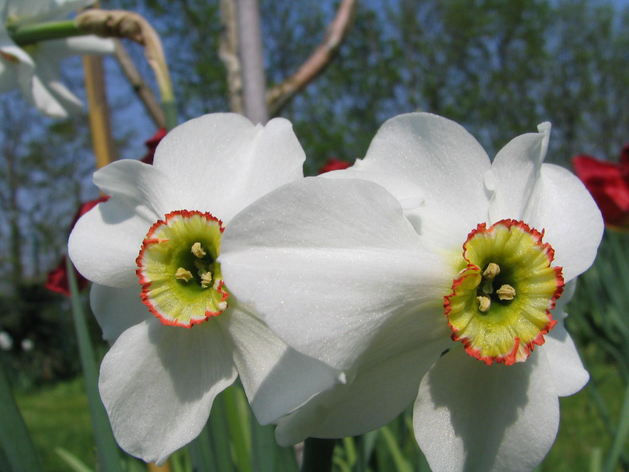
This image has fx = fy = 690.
Query: At what distance from the camera does the white daffodil flower located at (187, 284) appear? Reply in plain English.
Result: 12.8 cm.
Query: Camera distance of the orange frilled rim of corona located at (504, 292)? Reply in plain English.
Result: Looks like 12.3 cm.
Query: Need depth of the white petal located at (330, 266) from the camera. Reply in plain English.
Result: I'd say 11.1 cm.
Query: For this image, determine the depth of pixel (286, 227). Reply in plain English.
Result: Close to 10.9 cm.
